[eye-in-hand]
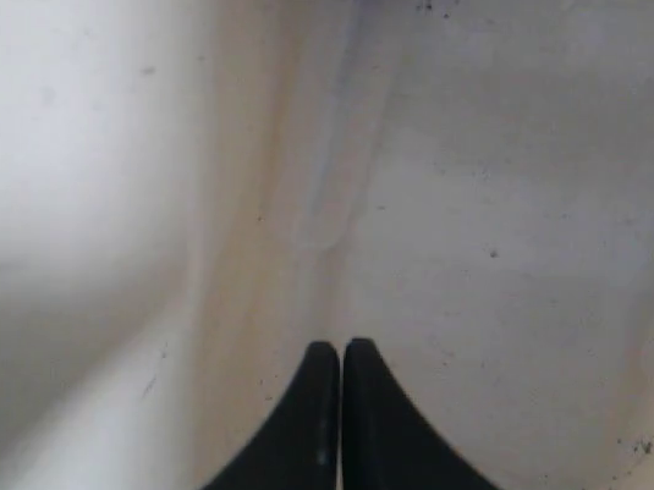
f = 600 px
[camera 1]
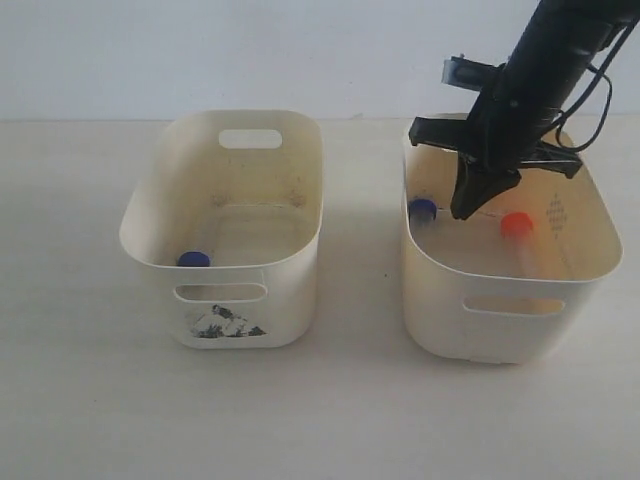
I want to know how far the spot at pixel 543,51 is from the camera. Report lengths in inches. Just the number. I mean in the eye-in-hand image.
6.9
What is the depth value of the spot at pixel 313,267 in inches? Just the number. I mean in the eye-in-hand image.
8.9
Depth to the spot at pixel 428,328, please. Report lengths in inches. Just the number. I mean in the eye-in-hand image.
8.8
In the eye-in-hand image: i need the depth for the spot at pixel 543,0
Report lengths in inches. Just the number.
6.7
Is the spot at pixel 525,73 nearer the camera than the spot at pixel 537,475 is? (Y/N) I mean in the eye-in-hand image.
Y
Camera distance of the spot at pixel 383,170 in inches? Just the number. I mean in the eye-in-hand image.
8.0
